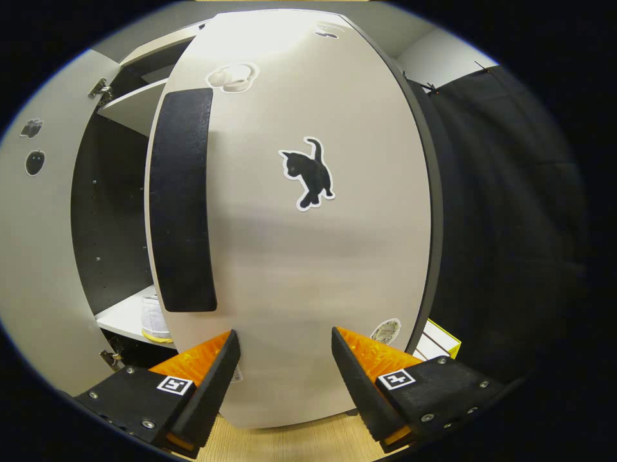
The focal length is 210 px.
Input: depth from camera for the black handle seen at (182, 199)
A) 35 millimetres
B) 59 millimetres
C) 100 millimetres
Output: C) 100 millimetres
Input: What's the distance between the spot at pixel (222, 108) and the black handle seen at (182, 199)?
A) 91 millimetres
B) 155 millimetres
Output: A) 91 millimetres
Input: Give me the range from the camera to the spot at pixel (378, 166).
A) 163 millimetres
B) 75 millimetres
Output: A) 163 millimetres
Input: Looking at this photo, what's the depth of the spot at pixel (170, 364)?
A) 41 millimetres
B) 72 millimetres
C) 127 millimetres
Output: B) 72 millimetres
